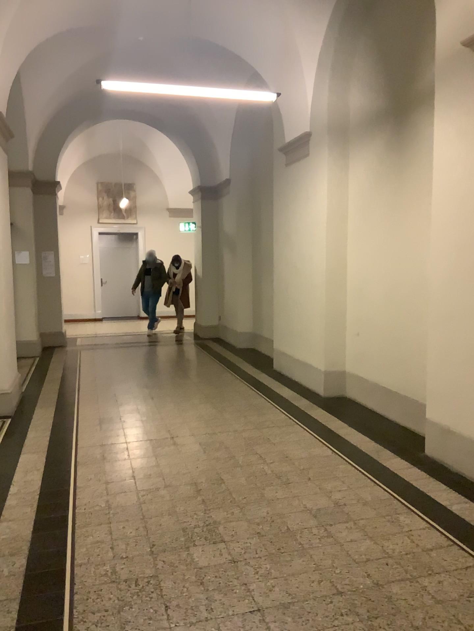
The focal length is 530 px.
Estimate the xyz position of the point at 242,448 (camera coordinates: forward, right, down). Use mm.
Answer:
(4316, 49, 1150)

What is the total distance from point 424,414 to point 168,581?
8.51ft

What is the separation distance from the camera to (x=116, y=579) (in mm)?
2578

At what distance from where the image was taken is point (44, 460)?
4031 mm

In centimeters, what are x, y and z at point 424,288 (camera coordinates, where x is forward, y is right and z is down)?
(436, 156, -17)

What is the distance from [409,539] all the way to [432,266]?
2.09 m

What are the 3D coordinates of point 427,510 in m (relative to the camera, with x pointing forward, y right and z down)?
(3.26, 1.18, 1.25)

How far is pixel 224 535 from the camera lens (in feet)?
9.77

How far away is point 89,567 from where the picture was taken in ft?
8.81

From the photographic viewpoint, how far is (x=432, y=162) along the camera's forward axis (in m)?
4.02

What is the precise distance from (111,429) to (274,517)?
81.1 inches

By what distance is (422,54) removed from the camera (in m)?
4.67

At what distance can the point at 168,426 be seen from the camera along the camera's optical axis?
4.83 metres

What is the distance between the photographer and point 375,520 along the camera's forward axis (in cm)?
313

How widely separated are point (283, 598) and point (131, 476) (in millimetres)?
1670

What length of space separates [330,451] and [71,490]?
2.01m

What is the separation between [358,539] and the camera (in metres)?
2.91
